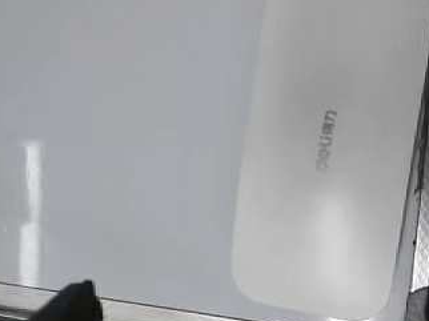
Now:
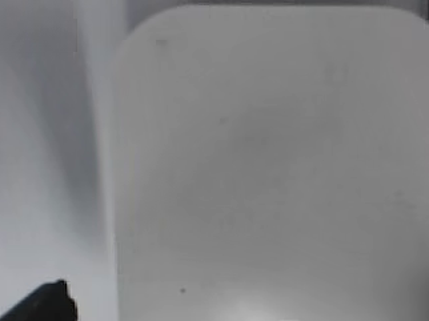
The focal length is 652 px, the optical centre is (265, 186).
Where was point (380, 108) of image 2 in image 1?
[402, 21]
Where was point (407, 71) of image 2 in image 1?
[419, 5]
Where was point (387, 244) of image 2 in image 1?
[396, 91]
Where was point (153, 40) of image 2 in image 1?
out of view
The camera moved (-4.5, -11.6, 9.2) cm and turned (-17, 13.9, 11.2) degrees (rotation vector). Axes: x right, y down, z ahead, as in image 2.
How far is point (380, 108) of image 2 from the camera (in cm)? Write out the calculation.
Match in image 1: (402, 21)
Lens distortion: small
Corrected for the turn = (402, 21) rotated by (17, -13.9, -11.2) degrees = (190, -215)
Shift in y = -215 - 108 = -323 px
Pixels from centre = -215 - 186 = -401 px
Depth = (focal length * move down - pixels from centre * move ahead) / shift = (652 * (-11.6) - (-401) * 9.2) / (-323) = (-7563.2 - (-3689.2)) / (-323) = -3874 / (-323) = 12.0 cm
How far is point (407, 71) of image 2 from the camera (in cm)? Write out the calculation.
Match in image 1: (419, 5)
Lens distortion: small
Corrected for the turn = (419, 5) rotated by (17, -13.9, -11.2) degrees = (205, -237)
Shift in y = -237 - 71 = -308 px
Pixels from centre = -237 - 186 = -423 px
Depth = (focal length * move down - pixels from centre * move ahead) / shift = (652 * (-11.6) - (-423) * 9.2) / (-308) = (-7563.2 - (-3891.6)) / (-308) = -3671.6 / (-308) = 11.9 cm
